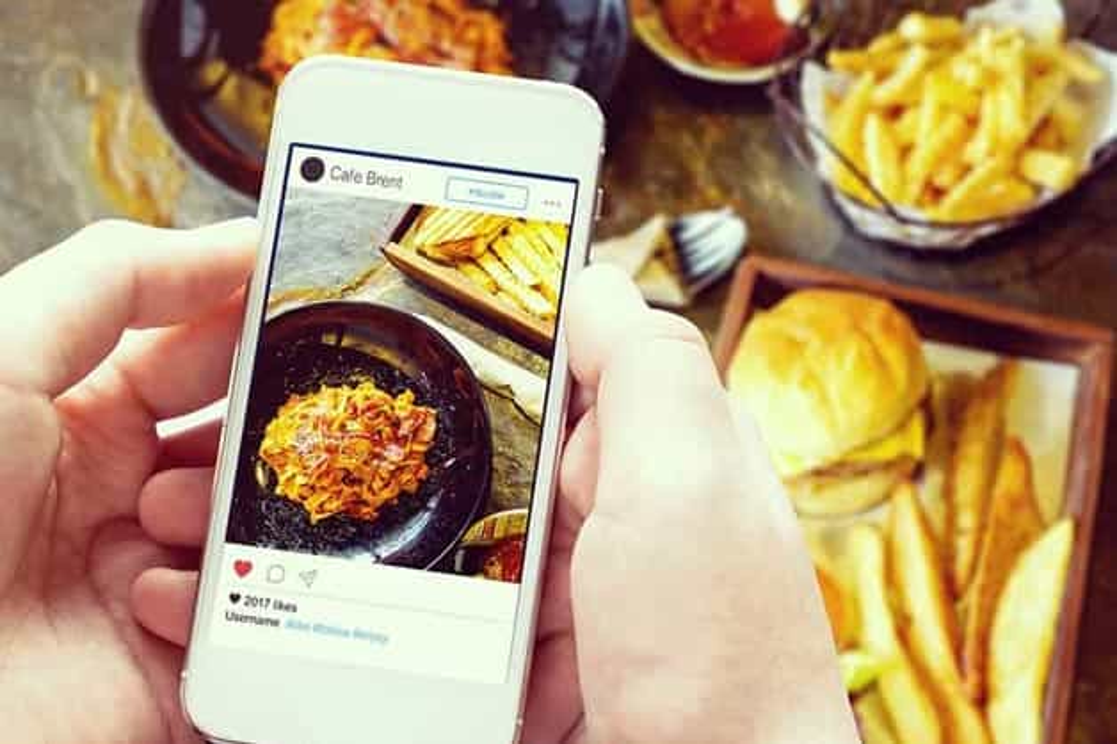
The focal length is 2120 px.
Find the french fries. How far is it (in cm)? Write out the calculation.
Pixel: (959, 116)
Edges: (827, 123), (1084, 116)
Size in the image = √((1084 - 827)² + (123 - 116)²) = 257 px
Actual size ≈ 12.1 cm
Distance = focal length × actual size / size in the image = 2120 × 12.1 / 257 = 99.8 cm
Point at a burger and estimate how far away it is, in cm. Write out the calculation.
Pixel: (835, 397)
Edges: (804, 291), (868, 508)
Size in the image = √((868 - 804)² + (508 - 291)²) = 226 px
Actual size ≈ 10.4 cm
Distance = focal length × actual size / size in the image = 2120 × 10.4 / 226 = 97.6 cm
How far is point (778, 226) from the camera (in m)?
1.057
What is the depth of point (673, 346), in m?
0.707
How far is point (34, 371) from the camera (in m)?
0.715
